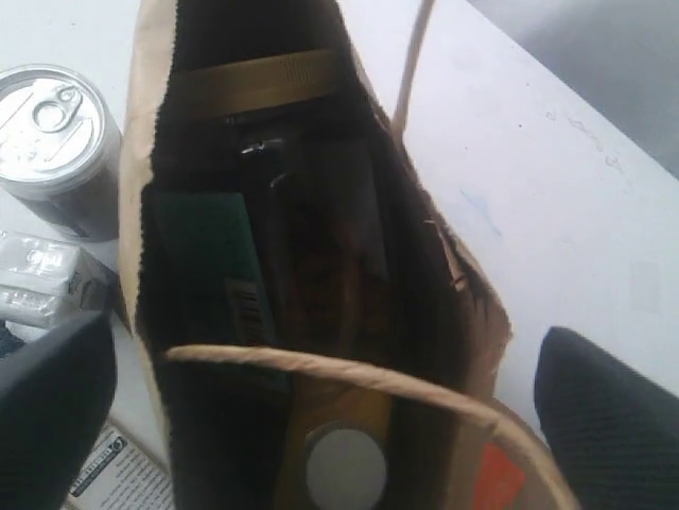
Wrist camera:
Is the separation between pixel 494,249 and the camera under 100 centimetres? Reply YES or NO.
YES
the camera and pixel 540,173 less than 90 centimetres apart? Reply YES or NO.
YES
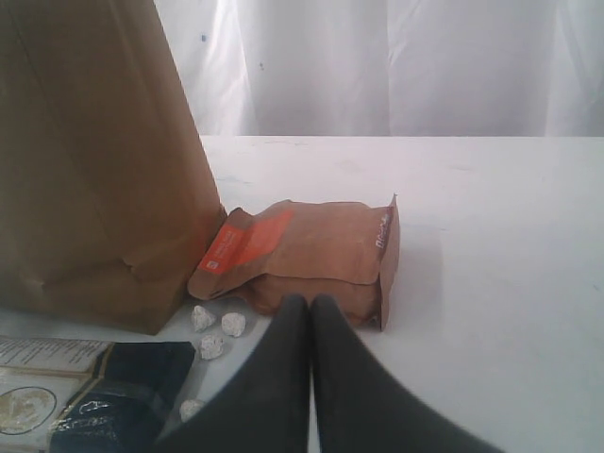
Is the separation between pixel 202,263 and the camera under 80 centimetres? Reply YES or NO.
YES
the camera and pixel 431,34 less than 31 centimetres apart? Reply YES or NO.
NO
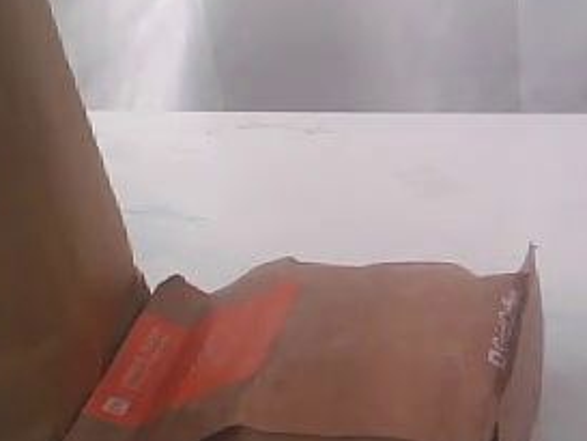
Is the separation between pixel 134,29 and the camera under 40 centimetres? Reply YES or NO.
NO
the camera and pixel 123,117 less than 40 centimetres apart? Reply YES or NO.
NO
